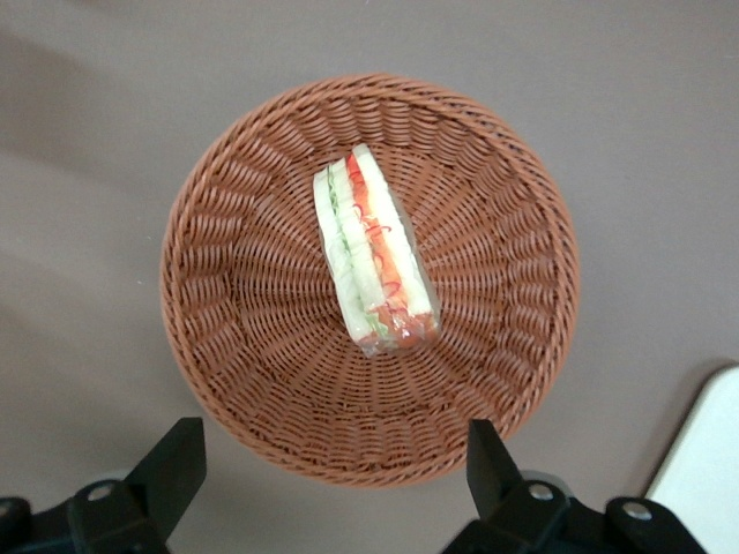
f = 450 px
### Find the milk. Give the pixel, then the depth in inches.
can't see any milk

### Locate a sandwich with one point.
x=373, y=253

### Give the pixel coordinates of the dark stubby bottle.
not in this picture

